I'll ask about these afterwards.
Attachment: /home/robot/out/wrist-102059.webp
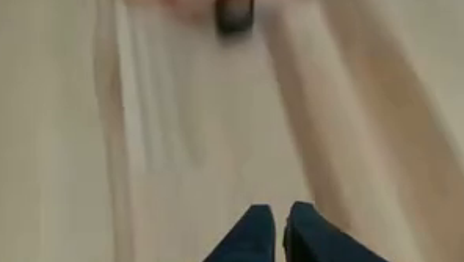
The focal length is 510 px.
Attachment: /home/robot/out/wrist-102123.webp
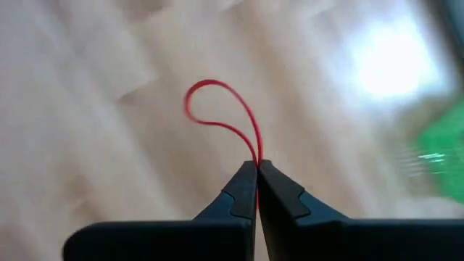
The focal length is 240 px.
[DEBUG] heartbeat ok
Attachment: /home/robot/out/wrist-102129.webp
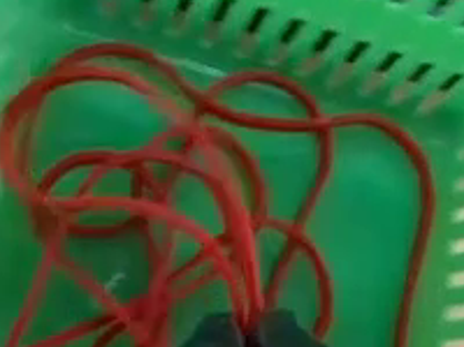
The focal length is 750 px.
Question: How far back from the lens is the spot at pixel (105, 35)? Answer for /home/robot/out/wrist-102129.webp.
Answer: ~15.0 centimetres

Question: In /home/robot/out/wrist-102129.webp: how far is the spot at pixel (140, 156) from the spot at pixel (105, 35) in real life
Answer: ~2.7 centimetres

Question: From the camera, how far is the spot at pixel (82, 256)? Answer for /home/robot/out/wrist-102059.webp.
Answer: ~23.3 centimetres

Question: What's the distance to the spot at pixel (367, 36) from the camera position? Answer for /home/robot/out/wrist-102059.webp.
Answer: ~32.2 centimetres

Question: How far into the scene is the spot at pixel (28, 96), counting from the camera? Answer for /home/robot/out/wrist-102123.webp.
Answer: ~16.7 centimetres

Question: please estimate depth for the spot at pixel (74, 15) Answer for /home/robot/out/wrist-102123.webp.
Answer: ~17.9 centimetres

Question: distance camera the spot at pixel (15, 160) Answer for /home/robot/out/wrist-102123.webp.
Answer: ~16.2 centimetres

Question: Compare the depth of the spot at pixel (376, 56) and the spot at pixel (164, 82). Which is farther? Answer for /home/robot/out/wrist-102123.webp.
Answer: the spot at pixel (376, 56)

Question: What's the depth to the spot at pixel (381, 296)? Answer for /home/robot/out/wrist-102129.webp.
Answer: ~15.4 centimetres

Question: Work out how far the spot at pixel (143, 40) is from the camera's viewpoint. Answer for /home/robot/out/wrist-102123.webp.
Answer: ~19.3 centimetres

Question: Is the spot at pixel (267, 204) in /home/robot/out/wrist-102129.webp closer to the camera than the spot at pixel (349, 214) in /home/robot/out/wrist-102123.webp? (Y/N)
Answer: Y

